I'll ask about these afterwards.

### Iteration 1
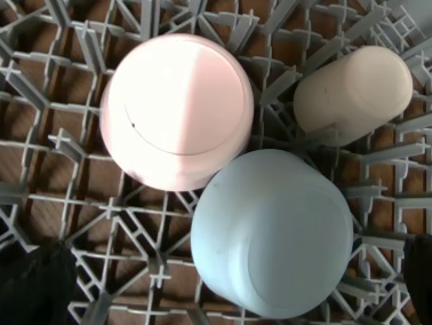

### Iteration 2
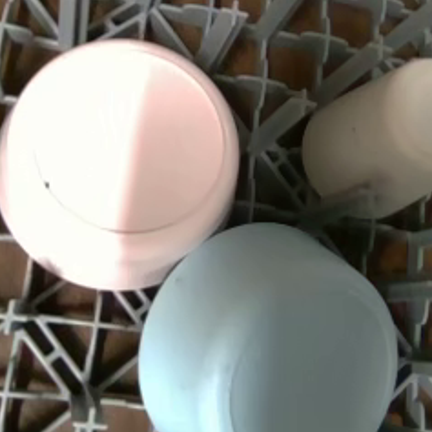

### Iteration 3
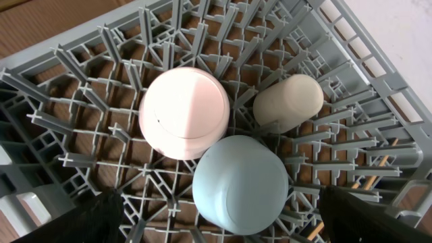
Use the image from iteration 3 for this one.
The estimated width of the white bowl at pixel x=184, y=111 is 4.4 in.
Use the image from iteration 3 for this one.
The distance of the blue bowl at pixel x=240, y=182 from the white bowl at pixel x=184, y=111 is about 3.9 in.
